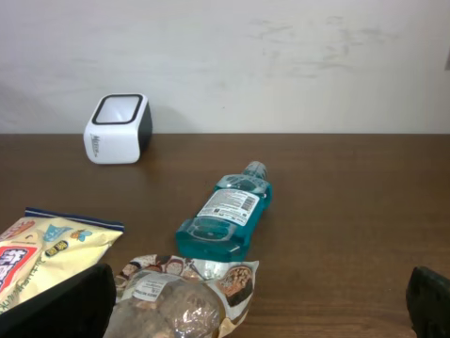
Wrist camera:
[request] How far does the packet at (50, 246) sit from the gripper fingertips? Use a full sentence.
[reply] From the fingertips, the distance to the packet at (50, 246) comes to 11.3 in.
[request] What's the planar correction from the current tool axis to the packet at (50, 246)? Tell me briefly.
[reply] Go 8.0 in to the left and 4.7 in down.
